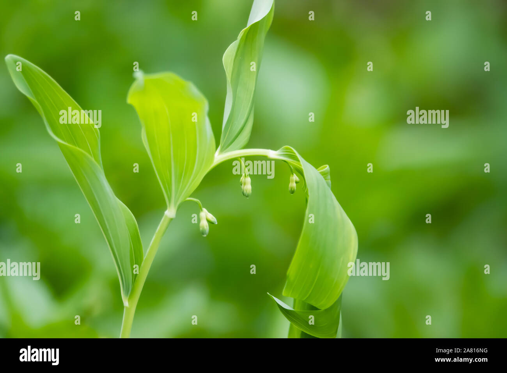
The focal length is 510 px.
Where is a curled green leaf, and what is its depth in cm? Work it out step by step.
Location: (319, 240)
Opposite edges: (291, 148), (325, 307)
Size in the image = √((325 − 291)² + (307 − 148)²) = 163 px
True size ≈ 5.7 cm
Depth = focal length × true size ÷ size in the image = 510 × 5.7 ÷ 163 = 17.8 cm
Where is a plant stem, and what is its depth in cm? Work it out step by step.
Location: (143, 276)
Opposite edges: (121, 337), (166, 211)
Size in the image = √((166 − 121)² + (337 − 211)²) = 134 px
True size ≈ 5.0 cm
Depth = focal length × true size ÷ size in the image = 510 × 5.0 ÷ 134 = 19.0 cm
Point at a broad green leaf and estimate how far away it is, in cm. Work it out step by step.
Location: (82, 164)
Opposite edges: (11, 54), (135, 277)
Size in the image = √((135 − 11)² + (277 − 54)²) = 255 px
True size ≈ 9.1 cm
Depth = focal length × true size ÷ size in the image = 510 × 9.1 ÷ 255 = 18.2 cm
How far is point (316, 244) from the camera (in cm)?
17.4
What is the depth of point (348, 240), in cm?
18.0
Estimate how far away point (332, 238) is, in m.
0.18
